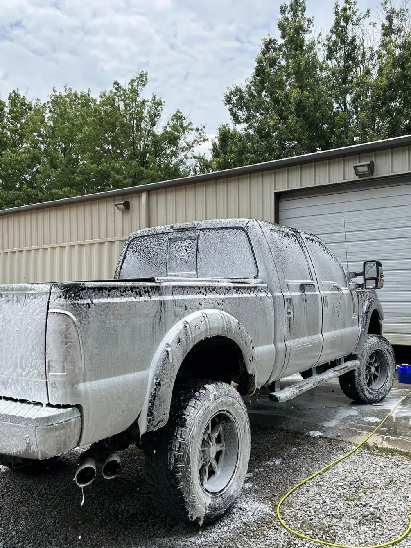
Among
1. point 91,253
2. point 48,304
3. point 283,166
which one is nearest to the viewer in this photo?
point 48,304

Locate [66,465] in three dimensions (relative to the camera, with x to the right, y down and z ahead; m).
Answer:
(-1.17, 1.60, 3.78)

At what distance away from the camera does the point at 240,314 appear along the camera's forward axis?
127 inches

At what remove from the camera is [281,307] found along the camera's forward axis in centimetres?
377

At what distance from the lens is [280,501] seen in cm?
305

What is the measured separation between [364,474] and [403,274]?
5690mm

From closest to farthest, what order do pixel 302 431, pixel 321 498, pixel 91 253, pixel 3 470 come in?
1. pixel 321 498
2. pixel 3 470
3. pixel 302 431
4. pixel 91 253

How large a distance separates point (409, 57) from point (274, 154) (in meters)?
7.00

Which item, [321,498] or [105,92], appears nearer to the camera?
[321,498]

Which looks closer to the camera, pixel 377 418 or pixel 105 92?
pixel 377 418

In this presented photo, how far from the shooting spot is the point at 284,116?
22.4 m

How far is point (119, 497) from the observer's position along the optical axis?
3.17 meters

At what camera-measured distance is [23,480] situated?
3466 millimetres

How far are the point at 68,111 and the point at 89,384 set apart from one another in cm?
3186

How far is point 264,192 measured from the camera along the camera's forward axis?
9325 mm

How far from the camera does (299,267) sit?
4343 mm

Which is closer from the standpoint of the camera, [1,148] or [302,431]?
[302,431]

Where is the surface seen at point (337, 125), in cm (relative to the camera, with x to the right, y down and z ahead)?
(595, -671, 2093)

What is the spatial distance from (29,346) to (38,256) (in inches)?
426

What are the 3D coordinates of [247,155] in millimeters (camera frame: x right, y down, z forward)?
(1946, -5544, 21655)

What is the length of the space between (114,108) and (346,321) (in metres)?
25.2

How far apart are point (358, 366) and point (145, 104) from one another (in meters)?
25.4

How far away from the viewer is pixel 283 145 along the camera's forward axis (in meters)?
21.7
